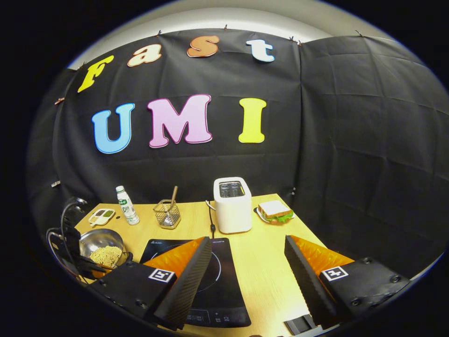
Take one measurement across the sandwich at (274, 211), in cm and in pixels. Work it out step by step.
Physical size: about 12.9 cm
Edge pixels: (259, 212), (292, 210)
Apparent size = sqrt((292 - 259)^2 + (212 - 210)^2) = 33 px
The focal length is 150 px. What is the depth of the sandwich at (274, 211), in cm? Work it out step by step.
Depth = focal length * physical size / apparent size = 150 * 12.9 / 33 = 58.6 cm
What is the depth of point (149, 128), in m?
0.69
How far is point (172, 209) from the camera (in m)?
0.54
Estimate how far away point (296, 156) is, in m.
1.04
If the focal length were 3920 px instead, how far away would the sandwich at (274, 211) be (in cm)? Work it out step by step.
Depth = focal length * physical size / apparent size = 3920 * 12.9 / 33 = 1532.4 cm
